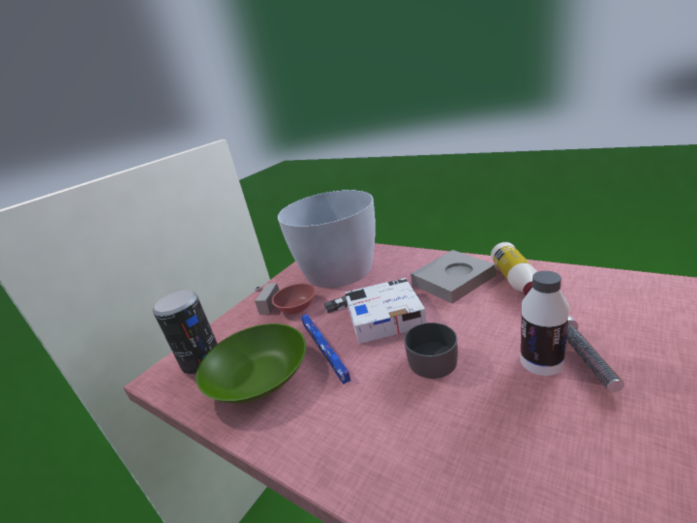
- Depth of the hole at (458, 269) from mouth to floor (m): 0.007 m
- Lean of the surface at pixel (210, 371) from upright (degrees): 41 degrees
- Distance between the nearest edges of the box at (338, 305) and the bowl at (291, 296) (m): 0.021 m
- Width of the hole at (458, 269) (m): 0.050 m
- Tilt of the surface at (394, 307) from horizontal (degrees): 0 degrees
